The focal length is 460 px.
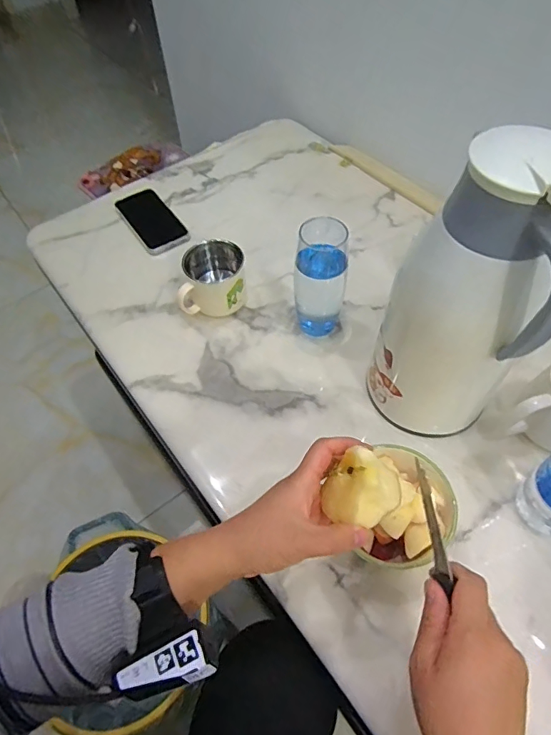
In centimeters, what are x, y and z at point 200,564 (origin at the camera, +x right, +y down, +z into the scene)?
(-5.5, 14.4, 33.4)

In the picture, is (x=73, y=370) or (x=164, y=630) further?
(x=73, y=370)

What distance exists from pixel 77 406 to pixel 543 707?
1.028 m

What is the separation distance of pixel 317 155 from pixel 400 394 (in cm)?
56.8

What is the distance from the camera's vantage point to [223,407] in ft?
1.876

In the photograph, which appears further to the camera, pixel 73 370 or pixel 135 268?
pixel 73 370

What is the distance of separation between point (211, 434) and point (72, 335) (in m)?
0.805

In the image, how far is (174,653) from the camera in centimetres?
31.5

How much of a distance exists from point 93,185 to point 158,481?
31.12 inches

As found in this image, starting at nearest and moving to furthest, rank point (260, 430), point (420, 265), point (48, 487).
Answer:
1. point (420, 265)
2. point (260, 430)
3. point (48, 487)

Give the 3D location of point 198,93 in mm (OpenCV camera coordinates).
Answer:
(-226, -798, 1333)

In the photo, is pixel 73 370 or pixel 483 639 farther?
pixel 73 370

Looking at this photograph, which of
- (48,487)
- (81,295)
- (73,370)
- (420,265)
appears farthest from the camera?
(73,370)

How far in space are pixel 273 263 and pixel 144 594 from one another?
511 millimetres

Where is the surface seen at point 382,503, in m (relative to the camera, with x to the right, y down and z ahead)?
(0.083, 0.105, 0.353)

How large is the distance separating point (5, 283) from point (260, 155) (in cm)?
90.9

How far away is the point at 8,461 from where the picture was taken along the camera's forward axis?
1064mm

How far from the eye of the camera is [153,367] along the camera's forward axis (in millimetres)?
613

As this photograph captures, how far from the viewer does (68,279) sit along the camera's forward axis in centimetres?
70.8

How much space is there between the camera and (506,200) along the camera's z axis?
324mm

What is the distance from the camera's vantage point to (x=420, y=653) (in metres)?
0.317

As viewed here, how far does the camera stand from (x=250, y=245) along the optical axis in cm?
73.2

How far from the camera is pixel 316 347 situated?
618 mm
